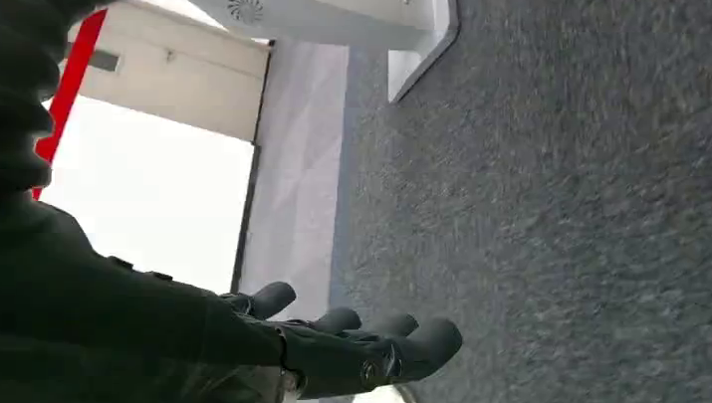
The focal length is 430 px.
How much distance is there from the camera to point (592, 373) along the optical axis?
0.575m

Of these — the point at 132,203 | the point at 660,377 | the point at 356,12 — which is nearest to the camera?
the point at 660,377

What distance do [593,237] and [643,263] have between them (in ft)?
0.260

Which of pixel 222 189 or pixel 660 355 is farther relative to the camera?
pixel 222 189

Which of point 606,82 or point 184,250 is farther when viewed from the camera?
point 184,250

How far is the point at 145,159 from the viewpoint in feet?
10.800

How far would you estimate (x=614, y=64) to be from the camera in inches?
25.65

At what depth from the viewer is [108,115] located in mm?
3276

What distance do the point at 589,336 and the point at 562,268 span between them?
106 mm

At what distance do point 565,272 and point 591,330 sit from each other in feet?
0.300

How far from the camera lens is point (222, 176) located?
349.8 cm

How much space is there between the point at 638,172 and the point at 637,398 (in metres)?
0.283

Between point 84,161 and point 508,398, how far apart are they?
132.08 inches

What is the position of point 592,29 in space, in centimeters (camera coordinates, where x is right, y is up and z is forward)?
(38.1, 27.9, 70.5)

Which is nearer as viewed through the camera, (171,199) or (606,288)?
(606,288)

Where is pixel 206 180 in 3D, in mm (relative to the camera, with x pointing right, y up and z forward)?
(-1207, 168, 3434)

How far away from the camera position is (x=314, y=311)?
169.5cm

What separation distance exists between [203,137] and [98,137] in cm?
77.6

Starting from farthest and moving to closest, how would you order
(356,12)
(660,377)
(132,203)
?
(132,203) > (356,12) > (660,377)

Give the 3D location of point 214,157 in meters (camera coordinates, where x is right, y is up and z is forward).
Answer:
(-1.171, 0.361, 3.523)

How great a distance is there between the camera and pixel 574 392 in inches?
23.32

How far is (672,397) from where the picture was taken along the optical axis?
48.6 centimetres

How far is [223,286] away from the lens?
10.589 feet
